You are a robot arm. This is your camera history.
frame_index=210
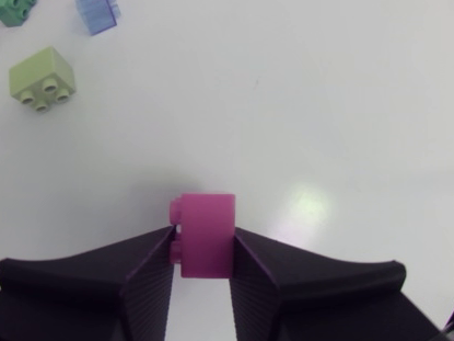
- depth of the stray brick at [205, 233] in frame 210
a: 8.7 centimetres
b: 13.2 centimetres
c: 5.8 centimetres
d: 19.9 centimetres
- a
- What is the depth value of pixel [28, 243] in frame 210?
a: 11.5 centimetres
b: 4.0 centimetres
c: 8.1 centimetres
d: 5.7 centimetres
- a
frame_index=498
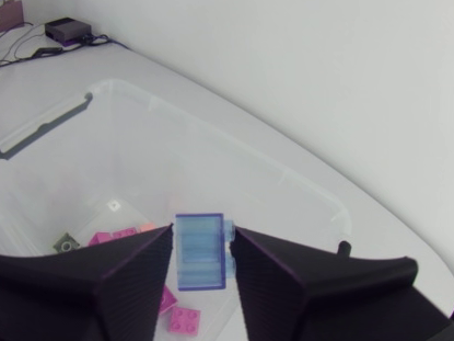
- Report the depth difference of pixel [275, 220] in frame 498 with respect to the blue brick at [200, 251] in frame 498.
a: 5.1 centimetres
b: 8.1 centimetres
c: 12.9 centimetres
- c
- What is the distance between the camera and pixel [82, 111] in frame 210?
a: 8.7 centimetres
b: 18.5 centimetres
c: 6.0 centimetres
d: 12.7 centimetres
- d
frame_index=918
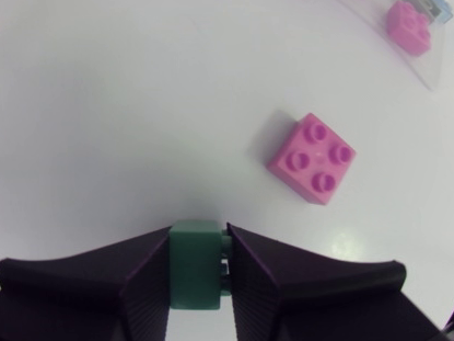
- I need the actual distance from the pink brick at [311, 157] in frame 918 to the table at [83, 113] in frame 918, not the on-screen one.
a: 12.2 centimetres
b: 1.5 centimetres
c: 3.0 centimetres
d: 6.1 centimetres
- a
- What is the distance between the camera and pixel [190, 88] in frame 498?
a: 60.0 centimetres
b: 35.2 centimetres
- a
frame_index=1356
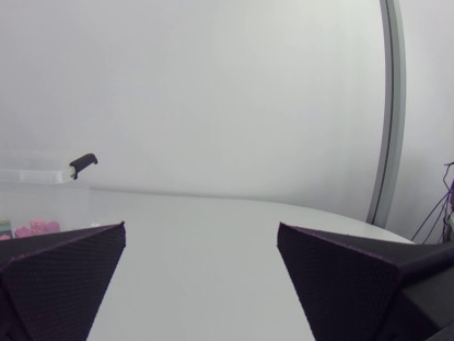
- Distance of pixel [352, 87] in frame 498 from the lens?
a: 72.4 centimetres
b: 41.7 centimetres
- b
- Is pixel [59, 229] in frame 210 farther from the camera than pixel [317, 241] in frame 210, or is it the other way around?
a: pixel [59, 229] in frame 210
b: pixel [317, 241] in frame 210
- b
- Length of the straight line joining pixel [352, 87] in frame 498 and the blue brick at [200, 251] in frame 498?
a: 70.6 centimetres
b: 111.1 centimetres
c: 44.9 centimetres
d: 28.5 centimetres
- c
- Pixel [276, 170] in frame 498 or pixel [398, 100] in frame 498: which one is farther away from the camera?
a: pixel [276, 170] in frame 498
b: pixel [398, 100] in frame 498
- b
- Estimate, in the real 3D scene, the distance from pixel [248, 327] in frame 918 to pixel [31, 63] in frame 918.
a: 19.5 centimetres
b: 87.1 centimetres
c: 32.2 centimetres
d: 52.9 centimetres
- a
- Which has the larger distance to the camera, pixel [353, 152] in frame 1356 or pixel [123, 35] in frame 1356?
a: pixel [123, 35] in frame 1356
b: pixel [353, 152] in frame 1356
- b
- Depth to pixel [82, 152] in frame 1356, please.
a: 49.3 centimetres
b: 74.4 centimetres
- b
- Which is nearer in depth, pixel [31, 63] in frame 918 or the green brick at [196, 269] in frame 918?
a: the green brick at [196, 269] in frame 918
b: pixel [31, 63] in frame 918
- a
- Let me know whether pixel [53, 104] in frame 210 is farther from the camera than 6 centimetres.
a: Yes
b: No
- a
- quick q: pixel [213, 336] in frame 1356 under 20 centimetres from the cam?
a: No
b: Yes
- a
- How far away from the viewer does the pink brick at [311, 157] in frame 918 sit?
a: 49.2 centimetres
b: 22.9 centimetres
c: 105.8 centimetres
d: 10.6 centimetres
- d
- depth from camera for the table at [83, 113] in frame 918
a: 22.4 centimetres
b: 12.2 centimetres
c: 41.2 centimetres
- b
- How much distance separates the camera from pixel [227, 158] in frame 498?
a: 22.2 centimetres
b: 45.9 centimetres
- a
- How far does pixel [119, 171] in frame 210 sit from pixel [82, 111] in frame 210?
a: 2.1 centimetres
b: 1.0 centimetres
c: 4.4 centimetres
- c
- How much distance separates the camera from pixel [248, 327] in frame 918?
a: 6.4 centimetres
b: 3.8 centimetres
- a
